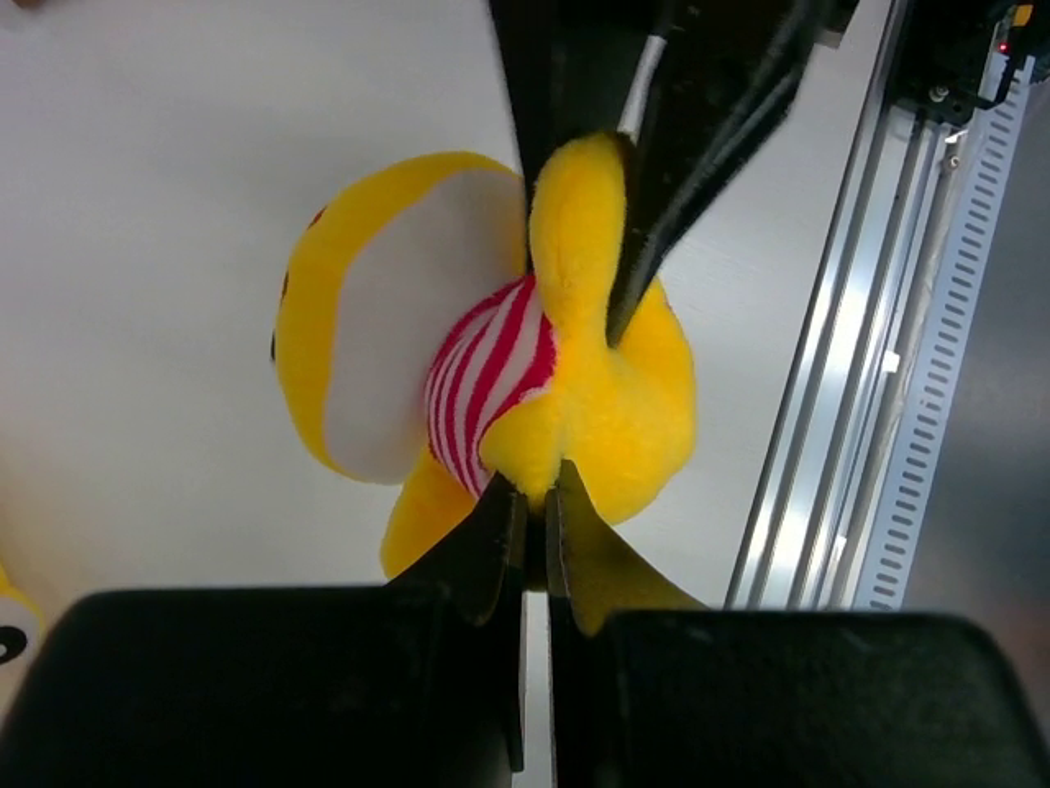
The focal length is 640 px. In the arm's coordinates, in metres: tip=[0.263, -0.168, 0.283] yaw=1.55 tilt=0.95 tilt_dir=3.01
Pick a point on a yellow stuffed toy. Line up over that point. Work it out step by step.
Yellow stuffed toy: at (438, 368)
Going straight down, the gripper lands at: (480, 455)
Error right in the picture: about -0.024 m
Error up in the picture: about 0.030 m
Picture right, in the arm's axes = (cos(yaw), sin(yaw)) = (cos(1.55), sin(1.55)) = (0.021, 1.000)
Picture up, in the arm's axes = (-sin(yaw), cos(yaw)) = (-1.000, 0.021)
Move = error right * picture right + error up * picture up = -0.024 * (0.021, 1.000) + 0.030 * (-1.000, 0.021) = (-0.031, -0.023) m
New position = tip + move = (0.263, -0.168) + (-0.031, -0.023) = (0.232, -0.191) m
Length of the move = sqrt((-0.031)^2 + (-0.023)^2) = 0.039 m
Lined up before moving (within 0.02 m)? 0.039 >= 0.02, so no
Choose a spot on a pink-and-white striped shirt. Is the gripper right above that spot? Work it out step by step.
Pink-and-white striped shirt: at (497, 357)
Going straight down, the gripper lands at: (480, 455)
Error right in the picture: about -0.010 m, ignoring height (the point only appears right of the landing spot because of the viewpoint)
Error up in the picture: about 0.028 m
Picture right, in the arm's axes = (cos(yaw), sin(yaw)) = (cos(1.55), sin(1.55)) = (0.021, 1.000)
Picture up, in the arm's axes = (-sin(yaw), cos(yaw)) = (-1.000, 0.021)
Move = error right * picture right + error up * picture up = -0.010 * (0.021, 1.000) + 0.028 * (-1.000, 0.021) = (-0.028, -0.009) m
New position = tip + move = (0.263, -0.168) + (-0.028, -0.009) = (0.235, -0.177) m
Length of the move = sqrt((-0.028)^2 + (-0.009)^2) = 0.029 m
Lined up (within 0.02 m)? 0.029 >= 0.02, so no
